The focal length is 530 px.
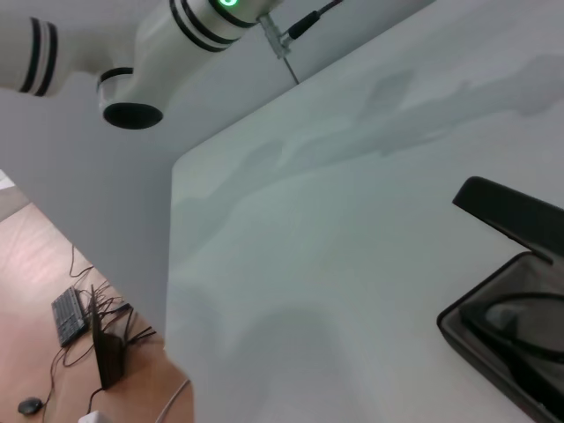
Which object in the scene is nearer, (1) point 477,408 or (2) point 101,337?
(1) point 477,408

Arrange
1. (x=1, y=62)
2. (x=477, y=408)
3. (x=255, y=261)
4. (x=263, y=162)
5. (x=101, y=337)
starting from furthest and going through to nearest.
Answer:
(x=101, y=337) → (x=263, y=162) → (x=255, y=261) → (x=1, y=62) → (x=477, y=408)

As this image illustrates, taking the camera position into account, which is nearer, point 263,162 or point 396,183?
point 396,183

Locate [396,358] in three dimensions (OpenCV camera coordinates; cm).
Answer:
(6.3, 8.4, 31.1)

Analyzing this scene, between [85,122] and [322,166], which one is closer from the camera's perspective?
[322,166]

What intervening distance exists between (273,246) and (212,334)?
91 mm

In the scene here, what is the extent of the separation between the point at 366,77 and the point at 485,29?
138mm

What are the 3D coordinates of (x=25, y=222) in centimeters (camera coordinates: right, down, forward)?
(-107.1, 3.8, 220.1)

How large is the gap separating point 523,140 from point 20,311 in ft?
5.311

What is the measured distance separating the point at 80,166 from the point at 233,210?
287mm

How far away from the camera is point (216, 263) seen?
1.567 feet

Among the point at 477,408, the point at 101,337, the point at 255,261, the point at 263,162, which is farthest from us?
the point at 101,337

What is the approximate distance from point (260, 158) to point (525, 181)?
0.319m

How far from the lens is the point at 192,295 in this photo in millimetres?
458

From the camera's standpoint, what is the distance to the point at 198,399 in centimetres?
36.5

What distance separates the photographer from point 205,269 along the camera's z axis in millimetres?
479

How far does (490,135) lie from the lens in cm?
40.9

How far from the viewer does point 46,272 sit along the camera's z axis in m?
1.744

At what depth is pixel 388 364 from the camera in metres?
0.310

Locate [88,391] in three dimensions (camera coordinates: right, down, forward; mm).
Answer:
(-441, 396, 1193)

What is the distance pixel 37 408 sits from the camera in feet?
4.051

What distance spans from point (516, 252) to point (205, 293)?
0.247 m

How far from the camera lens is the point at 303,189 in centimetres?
49.2
